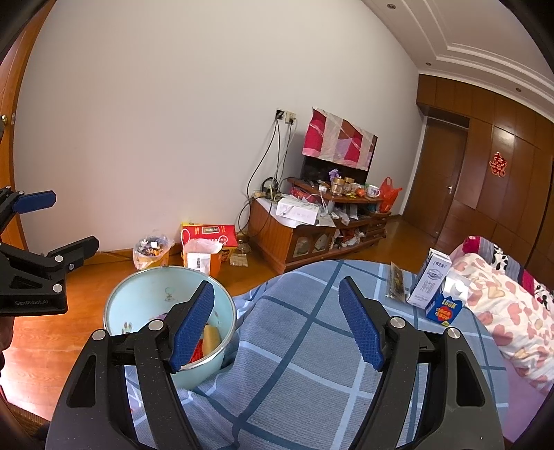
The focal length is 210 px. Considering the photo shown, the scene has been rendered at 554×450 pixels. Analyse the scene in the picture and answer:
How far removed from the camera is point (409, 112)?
8.160ft

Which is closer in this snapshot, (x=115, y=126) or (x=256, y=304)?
(x=256, y=304)

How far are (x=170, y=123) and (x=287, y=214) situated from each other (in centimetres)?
89.5

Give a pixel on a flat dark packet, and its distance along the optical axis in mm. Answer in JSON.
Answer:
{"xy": [396, 280], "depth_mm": 440}

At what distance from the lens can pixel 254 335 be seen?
271 mm

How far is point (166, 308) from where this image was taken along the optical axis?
0.397 meters

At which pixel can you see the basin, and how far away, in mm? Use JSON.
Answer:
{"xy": [145, 287], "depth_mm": 351}

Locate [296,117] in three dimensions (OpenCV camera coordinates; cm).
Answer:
(17.4, -85.0, 149.9)

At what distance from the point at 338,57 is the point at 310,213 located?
153.1cm

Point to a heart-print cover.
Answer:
[502, 305]

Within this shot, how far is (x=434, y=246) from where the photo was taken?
2.727 m

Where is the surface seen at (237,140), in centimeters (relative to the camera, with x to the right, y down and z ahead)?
(-24.2, -58.3, 133.5)

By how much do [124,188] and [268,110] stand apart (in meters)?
1.085

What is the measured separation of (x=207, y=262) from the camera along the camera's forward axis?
1.070m

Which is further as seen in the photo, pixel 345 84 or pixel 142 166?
pixel 345 84

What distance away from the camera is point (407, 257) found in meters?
2.132

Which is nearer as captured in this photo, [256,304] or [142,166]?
[256,304]

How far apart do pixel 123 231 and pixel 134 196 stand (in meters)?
0.247

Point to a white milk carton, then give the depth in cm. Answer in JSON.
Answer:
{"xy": [429, 284], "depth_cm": 36.1}

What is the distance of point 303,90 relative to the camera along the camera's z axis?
1.422 m

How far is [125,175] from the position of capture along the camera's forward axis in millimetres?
1014

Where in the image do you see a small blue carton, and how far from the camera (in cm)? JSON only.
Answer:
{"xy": [445, 308], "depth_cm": 32.5}
